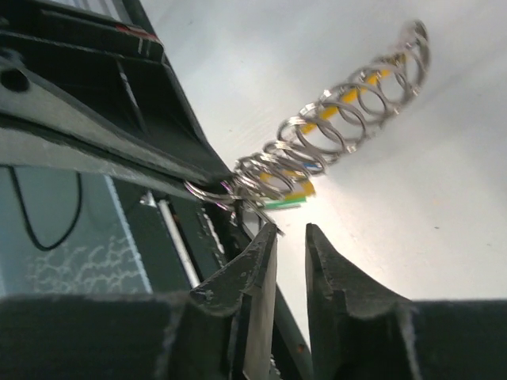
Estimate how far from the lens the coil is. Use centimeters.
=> The z-distance from the camera to the coil is 27 cm.
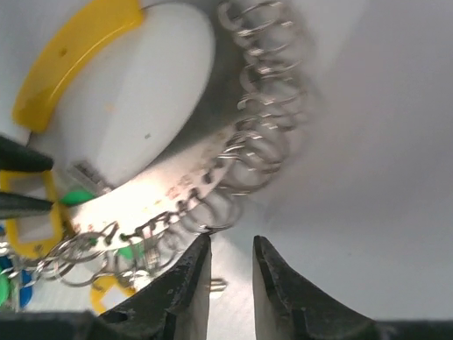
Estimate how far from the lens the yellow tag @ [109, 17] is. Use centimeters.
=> The z-distance from the camera to the yellow tag @ [109, 17] is 15 cm.
